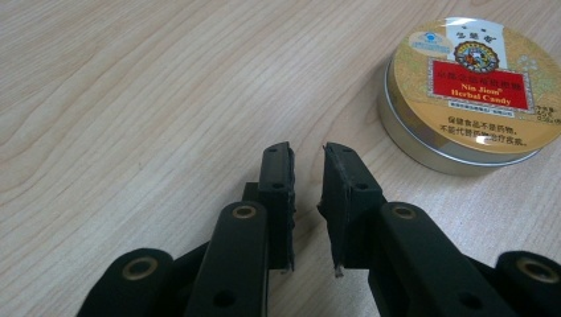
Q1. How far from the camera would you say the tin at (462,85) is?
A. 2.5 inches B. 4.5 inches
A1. B

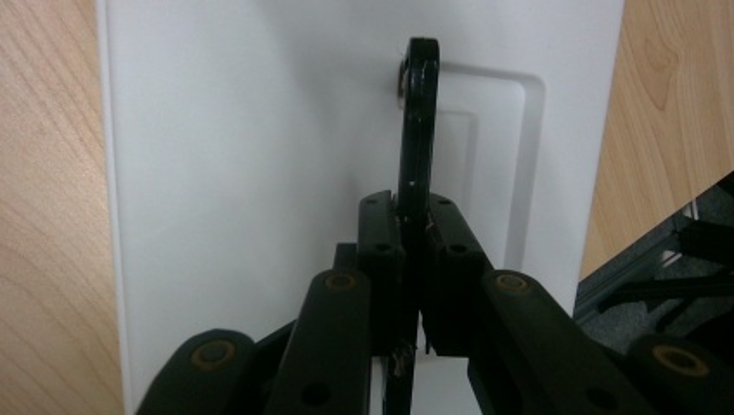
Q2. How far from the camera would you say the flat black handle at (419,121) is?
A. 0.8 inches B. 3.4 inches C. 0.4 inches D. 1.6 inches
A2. B

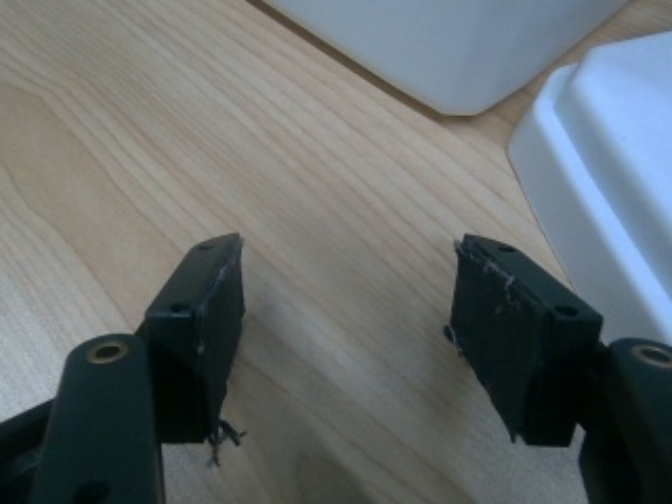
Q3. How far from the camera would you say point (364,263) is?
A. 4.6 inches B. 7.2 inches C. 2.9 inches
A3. A

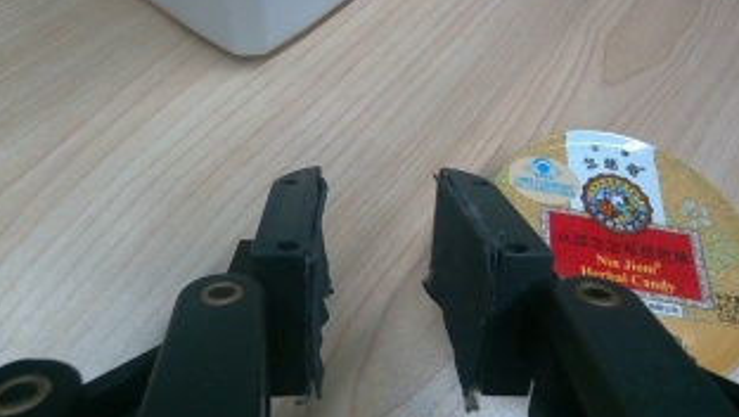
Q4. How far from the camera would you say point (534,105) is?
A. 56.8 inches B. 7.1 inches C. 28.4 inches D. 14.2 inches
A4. B

